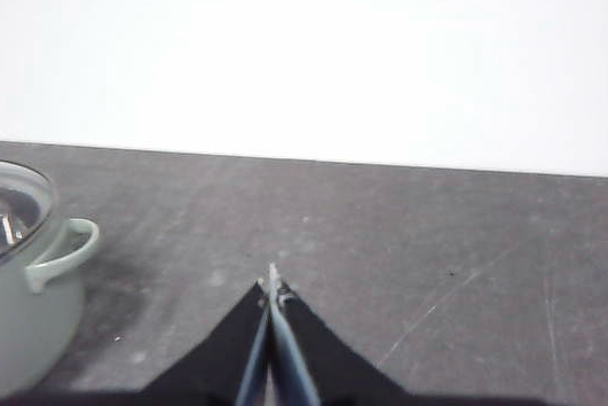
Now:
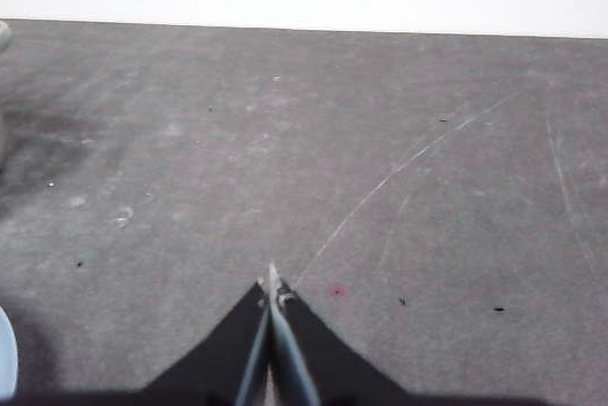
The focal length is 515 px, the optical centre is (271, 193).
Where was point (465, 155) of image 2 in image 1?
[469, 315]
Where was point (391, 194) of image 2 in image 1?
[403, 357]
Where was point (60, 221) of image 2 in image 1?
[126, 379]
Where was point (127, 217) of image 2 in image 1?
hidden
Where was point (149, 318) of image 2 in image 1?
out of view
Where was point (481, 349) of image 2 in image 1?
out of view
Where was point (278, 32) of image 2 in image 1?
[307, 164]
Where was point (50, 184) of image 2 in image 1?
[117, 338]
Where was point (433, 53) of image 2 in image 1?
[446, 192]
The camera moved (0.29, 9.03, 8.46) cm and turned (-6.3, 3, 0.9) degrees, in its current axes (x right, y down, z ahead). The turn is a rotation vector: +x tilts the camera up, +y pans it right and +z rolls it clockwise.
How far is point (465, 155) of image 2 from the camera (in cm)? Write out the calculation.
Same point in image 1: (469, 315)
Lens distortion: small
Corrected for the turn = (469, 315) rotated by (6.3, -3, -0.9) degrees = (437, 252)
Parallax in y = 252 - 155 = 97 px
Pixels from centre = 252 - 193 = 59 px
Depth = (focal length * move down - pixels from centre * move ahead) / parallax = (515 * 9.03 - 59 * 8.46) / 97 = (4650.45 - 499.14) / 97 = 4151.31 / 97 = 42.8 cm
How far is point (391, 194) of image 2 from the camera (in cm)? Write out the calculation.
Same point in image 1: (403, 357)
Lens distortion: small
Corrected for the turn = (403, 357) rotated by (6.3, -3, -0.9) degrees = (373, 293)
Parallax in y = 293 - 194 = 99 px
Pixels from centre = 293 - 193 = 100 px
Depth = (focal length * move down - pixels from centre * move ahead) / parallax = (515 * 9.03 - 100 * 8.46) / 99 = (4650.45 - 846) / 99 = 3804.45 / 99 = 38.4 cm
